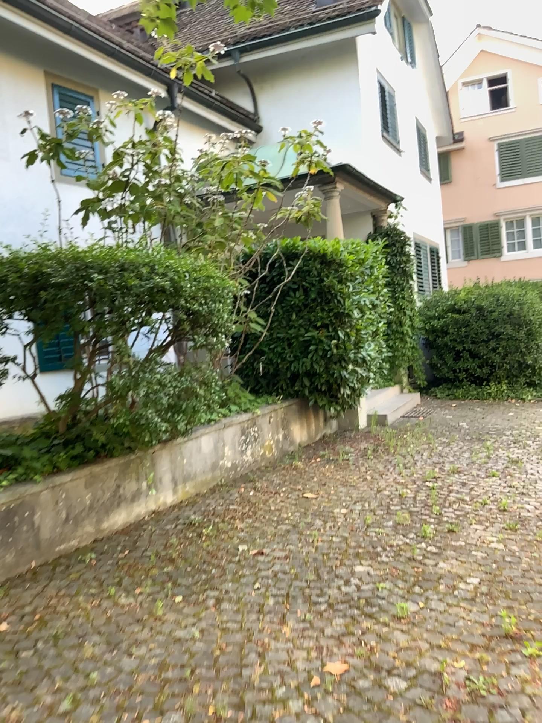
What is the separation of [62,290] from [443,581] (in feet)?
9.05

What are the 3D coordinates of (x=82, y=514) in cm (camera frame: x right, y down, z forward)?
(-125, 107, 403)

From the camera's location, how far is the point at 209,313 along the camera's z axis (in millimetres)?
4441

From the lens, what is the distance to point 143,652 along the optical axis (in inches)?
101

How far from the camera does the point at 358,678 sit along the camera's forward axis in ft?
7.64

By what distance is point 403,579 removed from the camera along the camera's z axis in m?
3.25

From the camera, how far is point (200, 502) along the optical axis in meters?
4.78

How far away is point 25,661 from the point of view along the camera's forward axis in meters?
2.50

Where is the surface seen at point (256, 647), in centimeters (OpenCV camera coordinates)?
(-5, 125, 257)

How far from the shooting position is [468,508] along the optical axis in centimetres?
442

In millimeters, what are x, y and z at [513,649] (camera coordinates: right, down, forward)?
(1007, 1220, 2490)

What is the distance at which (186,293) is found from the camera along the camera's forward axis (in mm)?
4152

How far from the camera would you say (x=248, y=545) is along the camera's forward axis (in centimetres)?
384

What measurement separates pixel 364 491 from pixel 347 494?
156mm

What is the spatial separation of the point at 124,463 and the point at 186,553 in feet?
3.28

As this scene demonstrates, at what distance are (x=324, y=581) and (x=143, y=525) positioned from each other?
1.60 metres

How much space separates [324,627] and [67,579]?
4.96 ft
